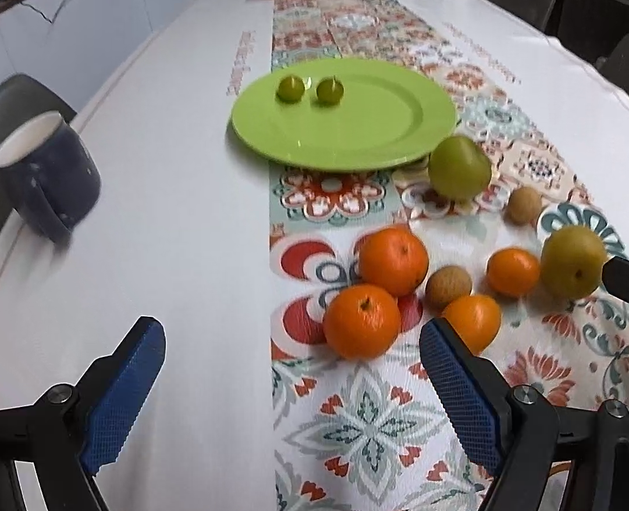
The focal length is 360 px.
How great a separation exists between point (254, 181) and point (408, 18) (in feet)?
1.763

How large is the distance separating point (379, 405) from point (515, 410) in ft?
0.371

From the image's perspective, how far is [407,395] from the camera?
17.6cm

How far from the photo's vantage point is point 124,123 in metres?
0.374

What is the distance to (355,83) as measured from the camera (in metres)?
0.368

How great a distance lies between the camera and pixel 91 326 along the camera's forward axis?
20.8 cm

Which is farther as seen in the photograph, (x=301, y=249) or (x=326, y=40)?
(x=326, y=40)

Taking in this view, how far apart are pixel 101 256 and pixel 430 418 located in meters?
0.255

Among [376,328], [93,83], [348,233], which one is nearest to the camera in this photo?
[376,328]

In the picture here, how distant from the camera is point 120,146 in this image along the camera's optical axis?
34.2cm

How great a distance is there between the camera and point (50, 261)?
245 mm

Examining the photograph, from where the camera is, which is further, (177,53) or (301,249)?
(177,53)

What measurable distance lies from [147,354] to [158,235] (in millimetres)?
179

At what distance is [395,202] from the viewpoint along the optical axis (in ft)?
0.856

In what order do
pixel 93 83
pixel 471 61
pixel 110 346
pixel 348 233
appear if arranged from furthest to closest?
1. pixel 93 83
2. pixel 471 61
3. pixel 348 233
4. pixel 110 346

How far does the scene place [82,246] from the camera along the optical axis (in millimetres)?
254

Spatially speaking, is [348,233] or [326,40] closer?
[348,233]

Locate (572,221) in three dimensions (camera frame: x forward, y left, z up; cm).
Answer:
(23.8, -21.3, 2.3)

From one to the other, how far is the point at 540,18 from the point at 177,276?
2.953 ft

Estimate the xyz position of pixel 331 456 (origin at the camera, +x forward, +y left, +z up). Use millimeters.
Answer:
(159, -10, -101)

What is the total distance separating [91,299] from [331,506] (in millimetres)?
206

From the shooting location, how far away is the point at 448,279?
19.1 cm

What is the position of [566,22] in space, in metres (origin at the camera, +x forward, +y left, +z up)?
(1.274, -1.419, 1.217)
